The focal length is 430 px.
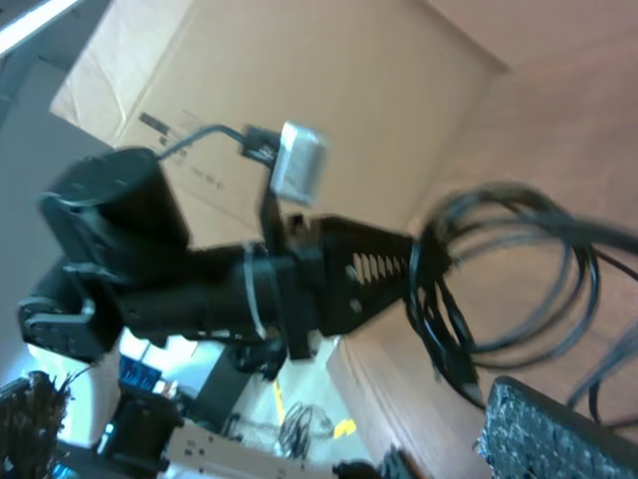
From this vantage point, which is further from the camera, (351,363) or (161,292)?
(351,363)

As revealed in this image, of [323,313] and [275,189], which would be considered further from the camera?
[323,313]

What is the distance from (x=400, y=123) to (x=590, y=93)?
1.361 feet

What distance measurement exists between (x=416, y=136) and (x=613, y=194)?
54.1 centimetres

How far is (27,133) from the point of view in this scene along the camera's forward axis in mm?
3503

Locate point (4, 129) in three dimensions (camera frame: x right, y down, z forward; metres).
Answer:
(-2.724, -0.953, 3.473)

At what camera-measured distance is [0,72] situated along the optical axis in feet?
10.78

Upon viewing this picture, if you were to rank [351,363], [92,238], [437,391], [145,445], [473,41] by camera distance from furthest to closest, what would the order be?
[473,41], [351,363], [437,391], [145,445], [92,238]

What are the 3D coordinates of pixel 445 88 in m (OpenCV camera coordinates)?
(0.303, -0.364, 1.066)

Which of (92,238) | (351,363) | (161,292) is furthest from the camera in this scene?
(351,363)

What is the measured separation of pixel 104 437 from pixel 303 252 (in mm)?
342

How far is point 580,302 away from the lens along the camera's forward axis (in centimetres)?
54.9

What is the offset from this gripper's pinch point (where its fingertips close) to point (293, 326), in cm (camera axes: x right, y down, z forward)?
(-0.6, 1.4, 14.3)

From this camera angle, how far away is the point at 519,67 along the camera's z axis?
3.016 ft

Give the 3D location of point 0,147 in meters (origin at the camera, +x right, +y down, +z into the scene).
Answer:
(-2.772, -0.806, 3.489)

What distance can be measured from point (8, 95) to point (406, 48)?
3.77 m

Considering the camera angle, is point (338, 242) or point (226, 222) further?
point (226, 222)

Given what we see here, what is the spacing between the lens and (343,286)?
10.12 inches

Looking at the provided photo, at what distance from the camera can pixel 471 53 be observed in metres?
1.06

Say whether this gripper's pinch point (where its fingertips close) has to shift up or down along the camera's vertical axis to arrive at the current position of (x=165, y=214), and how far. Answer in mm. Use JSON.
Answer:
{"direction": "up", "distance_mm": 48}

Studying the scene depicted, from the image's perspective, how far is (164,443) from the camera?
45.3 centimetres

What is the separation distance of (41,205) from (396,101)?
0.95 meters

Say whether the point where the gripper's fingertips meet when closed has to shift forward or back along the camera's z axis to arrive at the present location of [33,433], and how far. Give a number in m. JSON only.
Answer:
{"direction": "back", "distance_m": 0.018}

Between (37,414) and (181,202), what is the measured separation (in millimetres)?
929

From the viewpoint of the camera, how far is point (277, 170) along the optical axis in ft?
0.77

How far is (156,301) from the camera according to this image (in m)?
0.25

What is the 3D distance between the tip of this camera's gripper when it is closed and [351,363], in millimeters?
895
